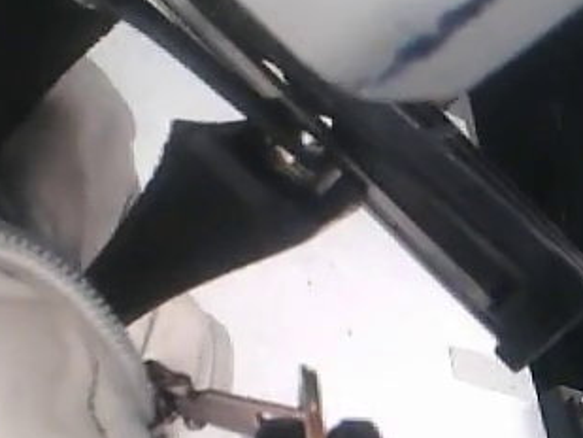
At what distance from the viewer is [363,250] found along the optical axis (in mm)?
487

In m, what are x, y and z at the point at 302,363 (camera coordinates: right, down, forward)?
(0.005, 0.064, 0.411)

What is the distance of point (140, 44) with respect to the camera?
50.6 cm

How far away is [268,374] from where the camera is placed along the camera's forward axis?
1.300ft

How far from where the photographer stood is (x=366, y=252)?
1.599 ft

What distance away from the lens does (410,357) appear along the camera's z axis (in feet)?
1.479

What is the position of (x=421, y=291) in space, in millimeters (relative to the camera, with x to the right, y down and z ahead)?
(69, 39, 491)

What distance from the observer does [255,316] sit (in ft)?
1.362

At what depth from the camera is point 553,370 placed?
495 millimetres

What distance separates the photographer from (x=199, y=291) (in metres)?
0.406

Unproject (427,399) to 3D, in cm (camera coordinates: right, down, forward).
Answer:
(6.4, 8.6, 43.8)

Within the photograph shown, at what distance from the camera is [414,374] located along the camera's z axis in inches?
17.49
